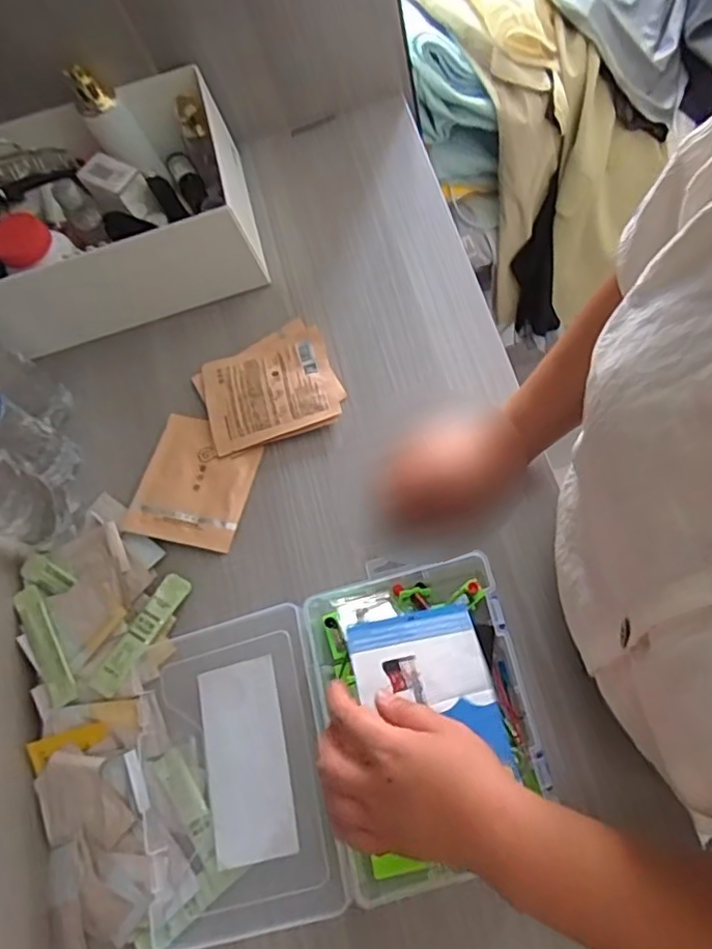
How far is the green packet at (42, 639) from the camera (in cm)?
56.3
